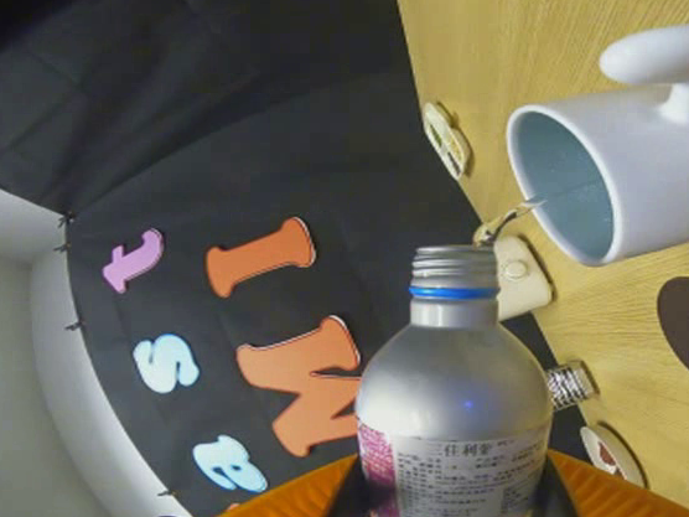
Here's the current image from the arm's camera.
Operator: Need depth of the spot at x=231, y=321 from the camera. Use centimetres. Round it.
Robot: 97
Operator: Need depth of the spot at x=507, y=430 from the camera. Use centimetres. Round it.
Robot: 9
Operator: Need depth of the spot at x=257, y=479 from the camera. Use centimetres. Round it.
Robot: 93
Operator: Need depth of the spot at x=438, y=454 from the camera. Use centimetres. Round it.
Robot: 9
